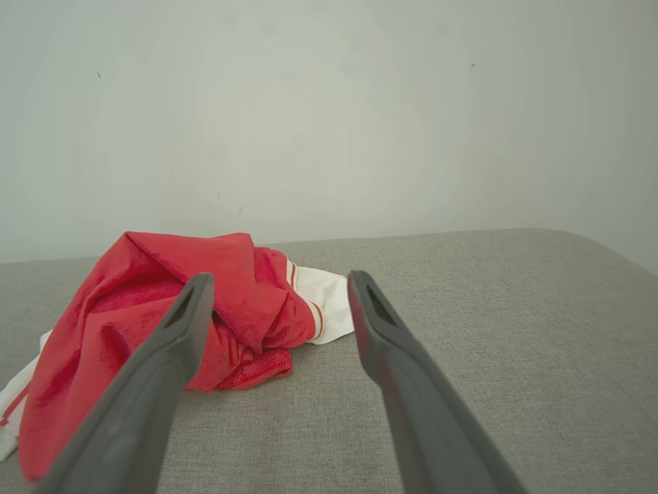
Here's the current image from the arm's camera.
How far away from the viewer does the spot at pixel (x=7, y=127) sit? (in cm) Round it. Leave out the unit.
52
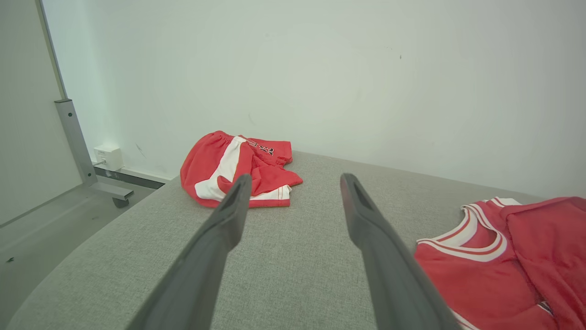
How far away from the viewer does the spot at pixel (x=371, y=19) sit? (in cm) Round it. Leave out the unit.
54
